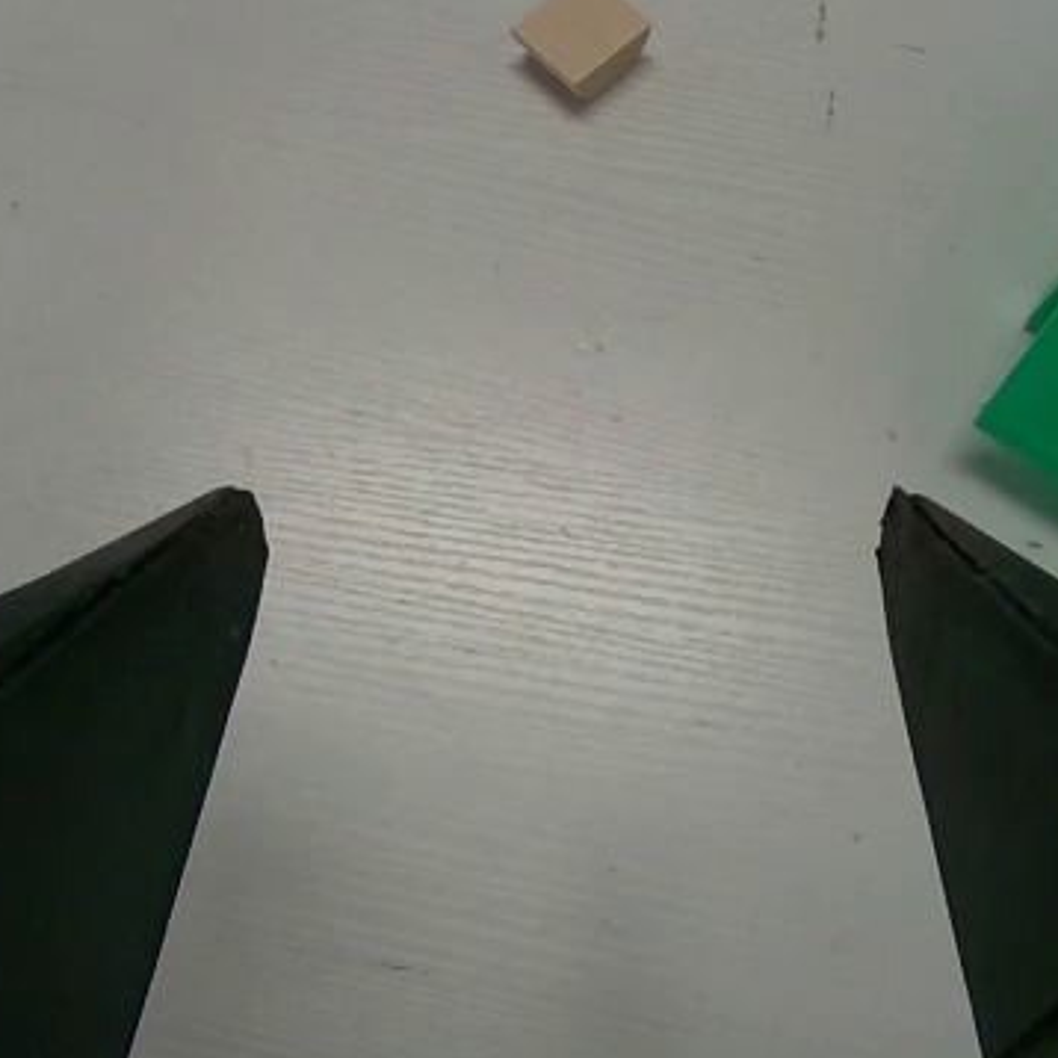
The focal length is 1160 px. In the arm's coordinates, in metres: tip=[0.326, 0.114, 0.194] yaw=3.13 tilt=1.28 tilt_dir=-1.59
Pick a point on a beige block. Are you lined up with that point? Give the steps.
Beige block: at (589, 33)
Where the gripper would land if lowered straight down: (573, 703)
Gap right in the image ≈ 0.002 m
Gap up in the image ≈ 0.206 m
Image right, in the arm's axes = (cos(yaw), sin(yaw)) = (cos(3.13), sin(3.13)) = (-1.000, 0.012)
Image up, in the arm's axes = (-sin(yaw), cos(yaw)) = (-0.012, -1.000)
Move = gap right · image right + gap up · image up = 0.002 · (-1.000, 0.012) + 0.206 · (-0.012, -1.000) = (-0.004, -0.206) m
Goal = tip + move = (0.326, 0.114) + (-0.004, -0.206) = (0.322, -0.092) m
Length of the move = √((-0.004)² + (-0.206)²) = 0.206 m
Lined up (within 0.02 m)? 0.206 ≥ 0.02, so no
